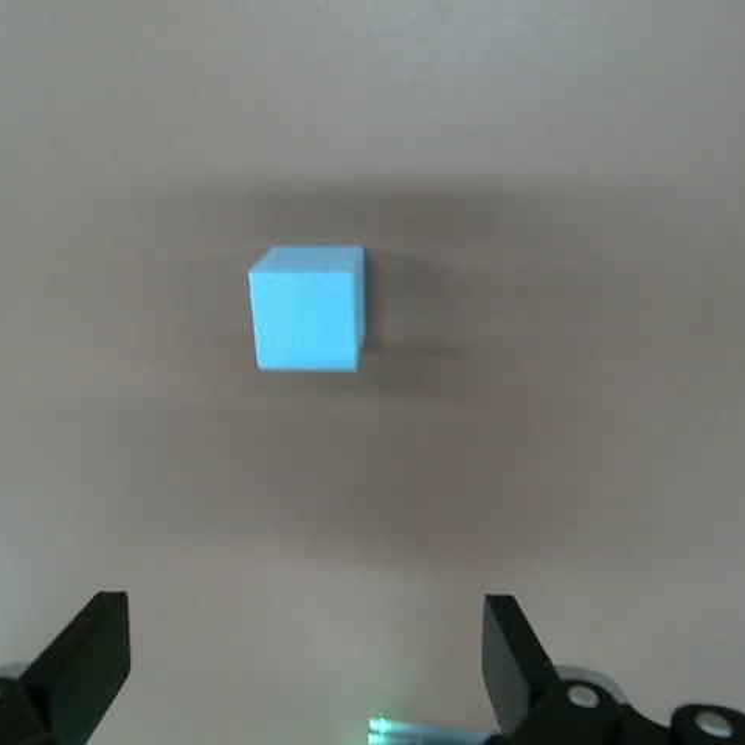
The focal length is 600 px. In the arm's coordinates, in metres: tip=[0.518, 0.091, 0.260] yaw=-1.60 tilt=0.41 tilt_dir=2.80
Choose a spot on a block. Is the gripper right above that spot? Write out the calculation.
Block: pixel (306, 309)
Going straight down, the gripper lands at: (381, 290)
Error right in the image ≈ -0.038 m
Error up in the image ≈ 0.009 m (measured in the arm's xy plane; from this camera angle, the point appears below the landing spot)
Image right, in the arm's axes = (cos(yaw), sin(yaw)) = (cos(-1.60), sin(-1.60)) = (-0.029, -1.000)
Image up, in the arm's axes = (-sin(yaw), cos(yaw)) = (1.000, -0.029)
Move = error right * image right + error up * image up = -0.038 * (-0.029, -1.000) + 0.009 * (1.000, -0.029) = (0.010, 0.038) m
Target = tip + move = (0.518, 0.091) + (0.010, 0.038) = (0.528, 0.129) m
Distance to move = sqrt(0.010^2 + 0.038^2) = 0.039 m
Lined up (within 0.02 m)? 0.039 >= 0.02, so no
